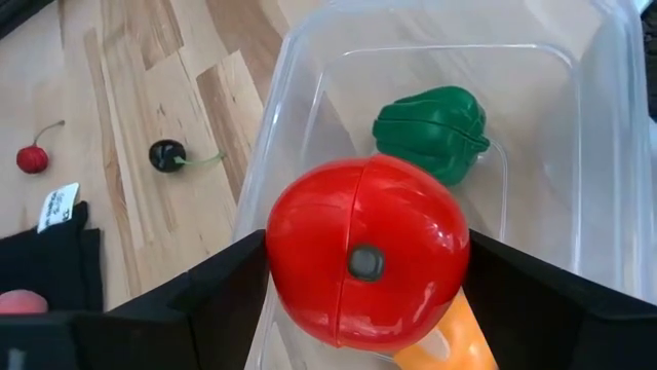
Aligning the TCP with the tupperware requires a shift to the left.
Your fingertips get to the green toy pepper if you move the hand three centimetres to the right, three centimetres up and six centimetres forward.
